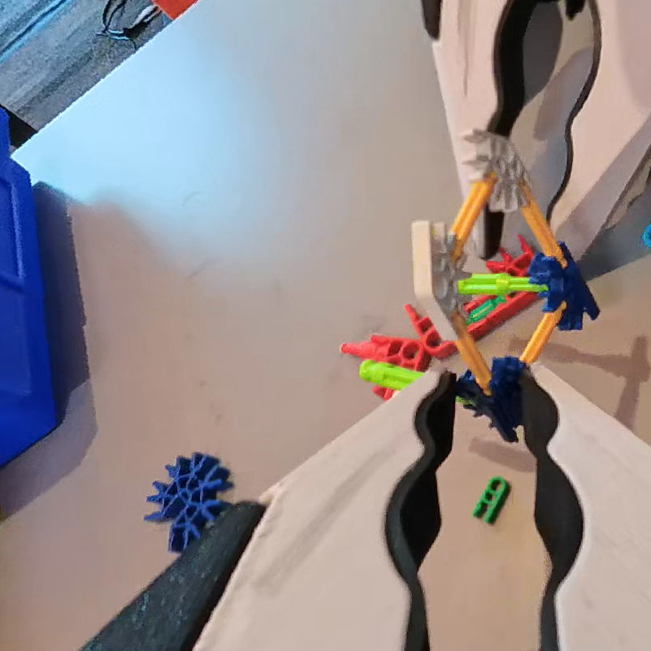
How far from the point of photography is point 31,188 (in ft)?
1.441

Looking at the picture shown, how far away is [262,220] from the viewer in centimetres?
31.7

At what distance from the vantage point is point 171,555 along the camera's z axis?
25.7 cm

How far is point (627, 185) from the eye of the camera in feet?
0.585

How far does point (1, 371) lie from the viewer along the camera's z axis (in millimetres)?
301

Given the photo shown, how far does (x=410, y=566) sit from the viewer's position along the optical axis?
3.46 inches
